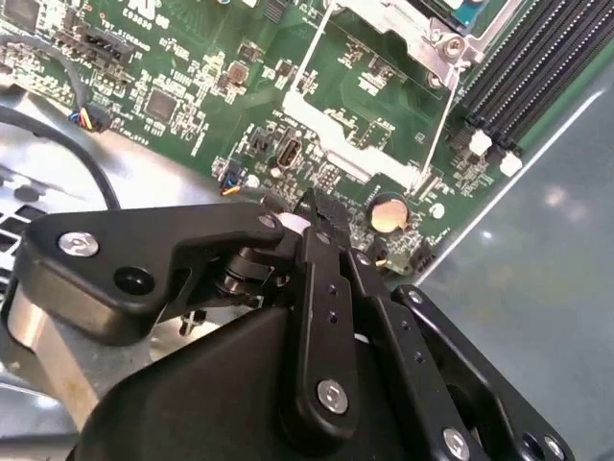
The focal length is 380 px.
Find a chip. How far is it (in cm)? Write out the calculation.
Location: (160, 105)
Edges: (149, 99), (173, 111)
Size in the image = √((173 - 149)² + (111 - 99)²) = 27 px
Real size ≈ 1.1 cm
Distance from the camera = focal length × real size / size in the image = 380 × 1.1 / 27 = 15.5 cm
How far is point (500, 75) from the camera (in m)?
0.167
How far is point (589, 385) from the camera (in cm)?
29.5
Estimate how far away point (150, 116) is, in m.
0.170
